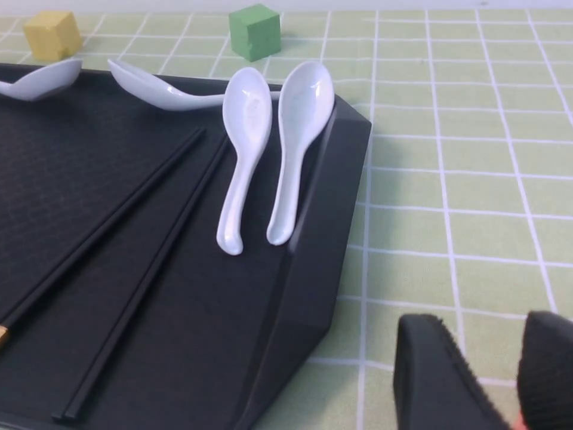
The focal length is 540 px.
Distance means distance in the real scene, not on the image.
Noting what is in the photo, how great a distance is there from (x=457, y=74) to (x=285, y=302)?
1.000ft

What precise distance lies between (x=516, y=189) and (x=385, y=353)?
163 millimetres

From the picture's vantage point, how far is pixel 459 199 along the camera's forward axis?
0.36 metres

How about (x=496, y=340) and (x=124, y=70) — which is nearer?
(x=496, y=340)

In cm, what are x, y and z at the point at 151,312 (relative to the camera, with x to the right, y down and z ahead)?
(-7.6, 5.5, 30.1)

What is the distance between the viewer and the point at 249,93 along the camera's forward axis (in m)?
0.41

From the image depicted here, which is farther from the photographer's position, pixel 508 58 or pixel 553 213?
pixel 508 58

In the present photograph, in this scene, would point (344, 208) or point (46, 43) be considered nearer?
point (344, 208)

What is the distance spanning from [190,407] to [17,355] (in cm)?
10.4

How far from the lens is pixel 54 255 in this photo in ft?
1.11

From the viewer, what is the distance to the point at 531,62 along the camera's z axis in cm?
49.1

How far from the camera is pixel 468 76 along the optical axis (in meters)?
0.48

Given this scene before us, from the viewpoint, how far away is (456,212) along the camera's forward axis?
0.35 m

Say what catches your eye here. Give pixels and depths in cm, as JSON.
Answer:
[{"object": "tray chopsticks", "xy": [68, 258], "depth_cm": 33.3}]

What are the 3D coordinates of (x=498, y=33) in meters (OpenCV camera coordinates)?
(0.202, -0.173, 0.534)

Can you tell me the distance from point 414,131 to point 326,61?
0.457 ft

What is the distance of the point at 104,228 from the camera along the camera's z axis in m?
0.35

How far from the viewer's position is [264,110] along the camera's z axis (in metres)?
0.40
